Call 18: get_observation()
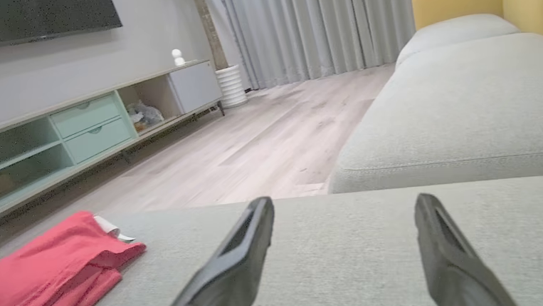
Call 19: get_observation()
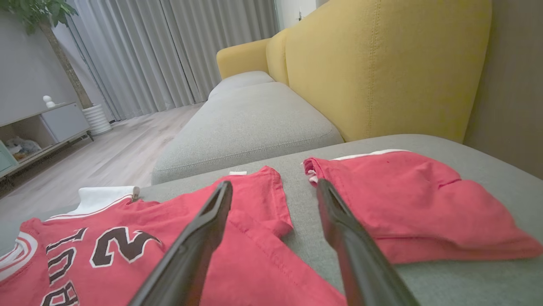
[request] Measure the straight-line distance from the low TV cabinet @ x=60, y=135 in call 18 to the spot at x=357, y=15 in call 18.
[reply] 2.66 meters
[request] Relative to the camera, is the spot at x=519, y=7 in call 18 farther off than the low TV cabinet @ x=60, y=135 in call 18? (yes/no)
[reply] No
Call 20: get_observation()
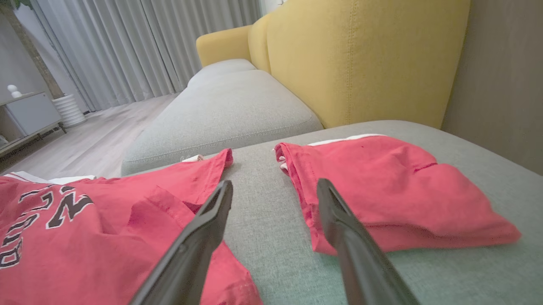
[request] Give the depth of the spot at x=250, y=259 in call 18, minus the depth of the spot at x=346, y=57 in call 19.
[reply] -0.43 meters
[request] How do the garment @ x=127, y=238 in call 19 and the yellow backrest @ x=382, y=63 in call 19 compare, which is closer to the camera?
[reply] The garment
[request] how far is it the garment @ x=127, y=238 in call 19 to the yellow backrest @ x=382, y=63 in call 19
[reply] 0.54 meters
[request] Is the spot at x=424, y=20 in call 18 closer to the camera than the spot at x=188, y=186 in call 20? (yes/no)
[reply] No
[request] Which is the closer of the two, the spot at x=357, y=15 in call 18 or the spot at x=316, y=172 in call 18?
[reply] The spot at x=316, y=172 in call 18
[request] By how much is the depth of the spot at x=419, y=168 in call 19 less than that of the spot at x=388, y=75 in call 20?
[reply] 0.22 meters
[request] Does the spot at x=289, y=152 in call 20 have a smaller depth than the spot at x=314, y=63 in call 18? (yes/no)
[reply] Yes
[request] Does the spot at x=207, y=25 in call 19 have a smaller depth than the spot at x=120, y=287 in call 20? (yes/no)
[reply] No
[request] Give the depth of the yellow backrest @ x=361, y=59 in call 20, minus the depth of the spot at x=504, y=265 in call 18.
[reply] 0.22 meters
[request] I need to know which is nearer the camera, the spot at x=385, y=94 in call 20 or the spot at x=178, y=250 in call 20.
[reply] The spot at x=178, y=250 in call 20
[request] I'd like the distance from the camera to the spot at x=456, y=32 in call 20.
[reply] 0.42 meters
